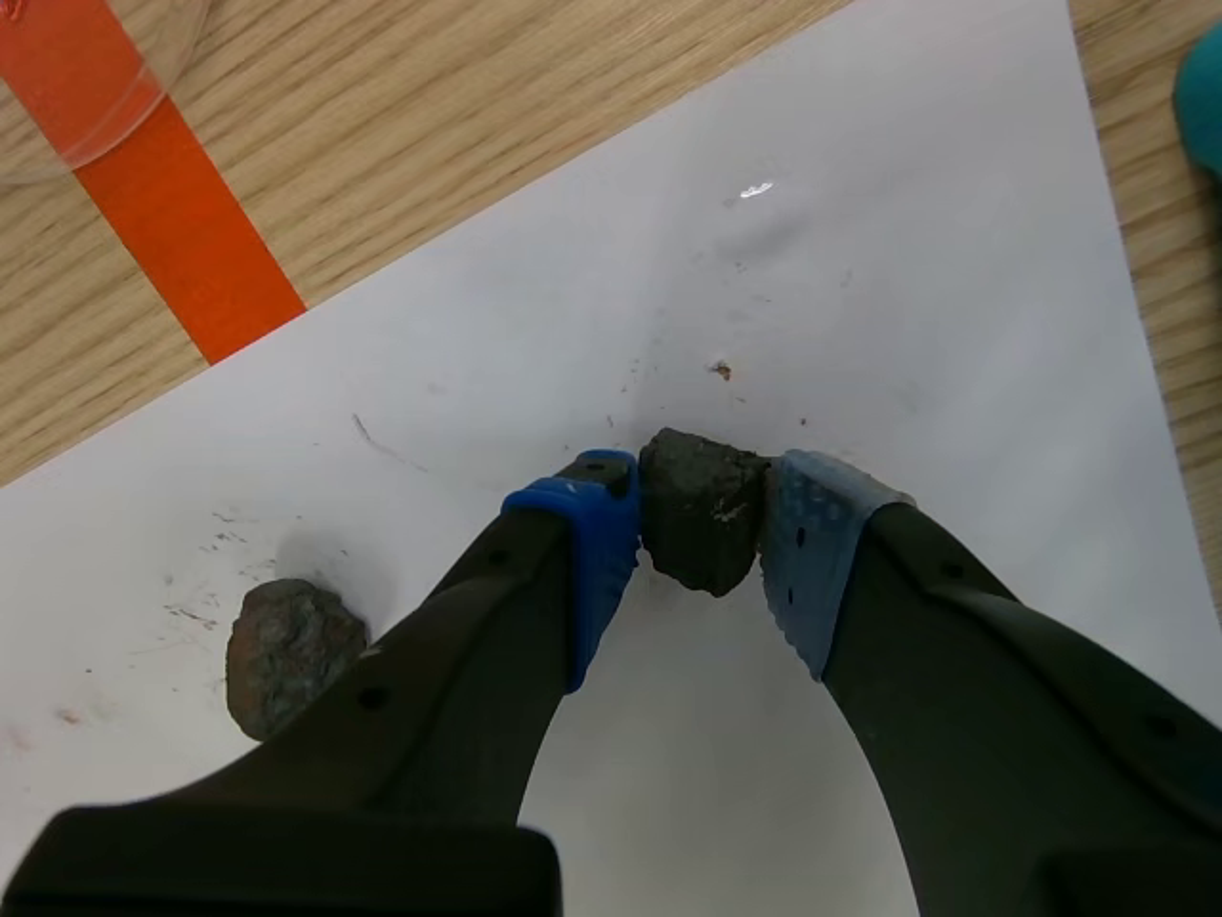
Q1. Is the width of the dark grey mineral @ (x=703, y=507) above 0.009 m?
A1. Yes.

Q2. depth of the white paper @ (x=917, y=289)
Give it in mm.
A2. 114 mm.

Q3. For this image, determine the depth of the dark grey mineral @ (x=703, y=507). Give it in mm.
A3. 125 mm.

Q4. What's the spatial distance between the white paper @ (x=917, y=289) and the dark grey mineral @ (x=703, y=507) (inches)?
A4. 1.9 in.

